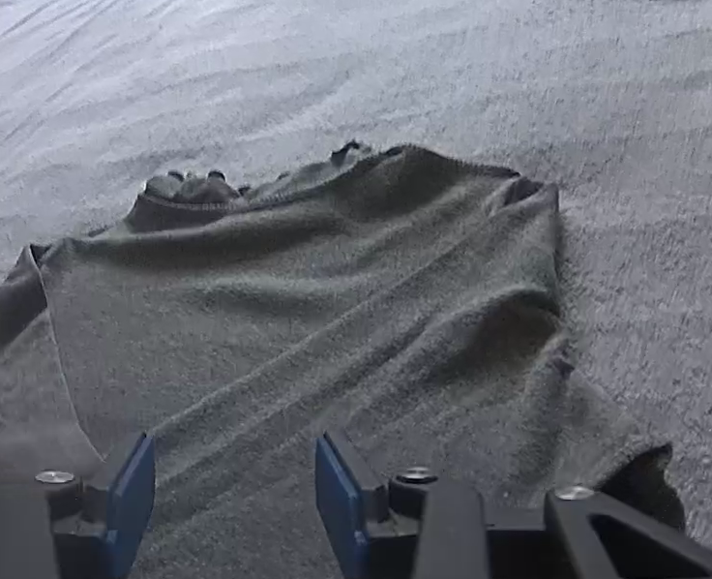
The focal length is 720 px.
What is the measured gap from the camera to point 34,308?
1.226 ft

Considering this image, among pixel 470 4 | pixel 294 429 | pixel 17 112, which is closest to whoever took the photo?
pixel 294 429

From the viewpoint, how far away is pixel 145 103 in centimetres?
57.3

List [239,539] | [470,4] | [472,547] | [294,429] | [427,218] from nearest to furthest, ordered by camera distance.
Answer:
[472,547] < [239,539] < [294,429] < [427,218] < [470,4]

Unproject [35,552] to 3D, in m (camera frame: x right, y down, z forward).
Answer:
(-0.036, 0.031, 0.073)

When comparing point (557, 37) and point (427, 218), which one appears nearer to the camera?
point (427, 218)

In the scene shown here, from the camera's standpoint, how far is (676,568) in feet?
0.245

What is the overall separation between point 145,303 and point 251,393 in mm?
106

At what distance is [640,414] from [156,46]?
63.3 centimetres

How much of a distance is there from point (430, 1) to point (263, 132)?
0.696 ft

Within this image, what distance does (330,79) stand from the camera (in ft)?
1.652

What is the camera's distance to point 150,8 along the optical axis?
86.1cm

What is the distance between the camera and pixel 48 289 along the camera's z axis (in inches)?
15.23

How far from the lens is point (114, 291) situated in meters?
0.369

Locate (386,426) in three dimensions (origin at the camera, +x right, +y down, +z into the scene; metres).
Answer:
(0.011, 0.047, 0.247)

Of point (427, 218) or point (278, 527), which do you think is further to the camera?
point (427, 218)

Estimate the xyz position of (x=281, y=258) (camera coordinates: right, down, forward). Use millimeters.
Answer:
(-36, -15, 348)

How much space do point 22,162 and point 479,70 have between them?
0.387 meters

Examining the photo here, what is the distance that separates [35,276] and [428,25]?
0.340 metres

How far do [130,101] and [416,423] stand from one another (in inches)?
18.29

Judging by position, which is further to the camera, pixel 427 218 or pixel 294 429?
pixel 427 218

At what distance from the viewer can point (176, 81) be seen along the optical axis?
0.596 m

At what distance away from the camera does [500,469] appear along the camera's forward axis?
21.9cm
